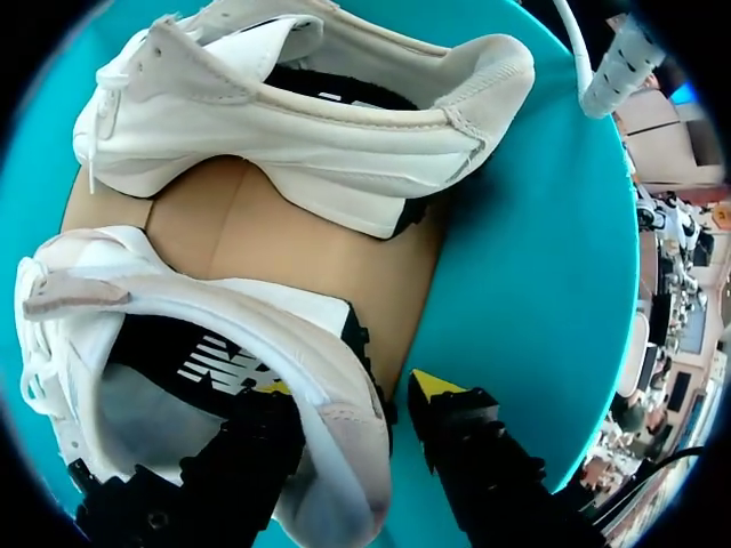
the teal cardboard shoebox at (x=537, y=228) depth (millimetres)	86
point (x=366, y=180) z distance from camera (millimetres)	98
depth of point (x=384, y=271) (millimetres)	158
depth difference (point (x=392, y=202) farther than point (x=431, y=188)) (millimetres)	21
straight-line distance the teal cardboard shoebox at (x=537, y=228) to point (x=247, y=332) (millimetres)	123
